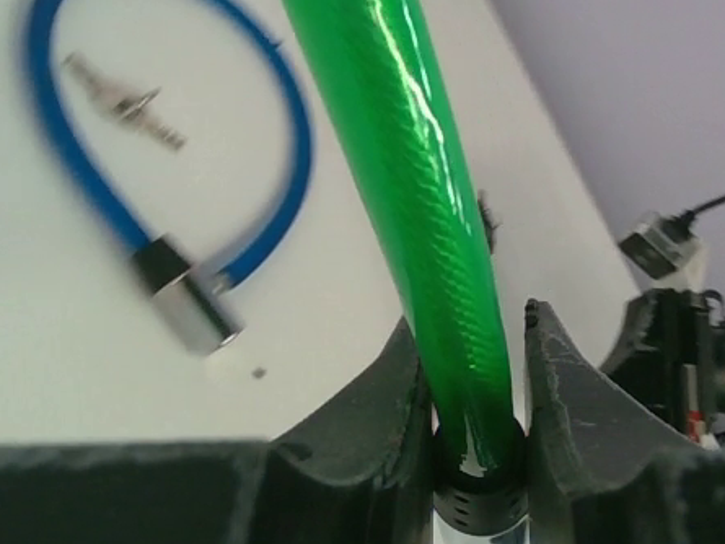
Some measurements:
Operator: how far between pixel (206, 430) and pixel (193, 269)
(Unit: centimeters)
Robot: 7.8cm
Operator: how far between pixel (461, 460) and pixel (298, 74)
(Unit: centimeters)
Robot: 45.9cm
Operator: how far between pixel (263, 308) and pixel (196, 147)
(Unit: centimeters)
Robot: 10.3cm
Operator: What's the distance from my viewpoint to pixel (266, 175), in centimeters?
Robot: 45.5cm
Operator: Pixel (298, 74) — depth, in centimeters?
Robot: 52.1cm
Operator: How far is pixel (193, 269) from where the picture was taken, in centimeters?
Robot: 36.3cm
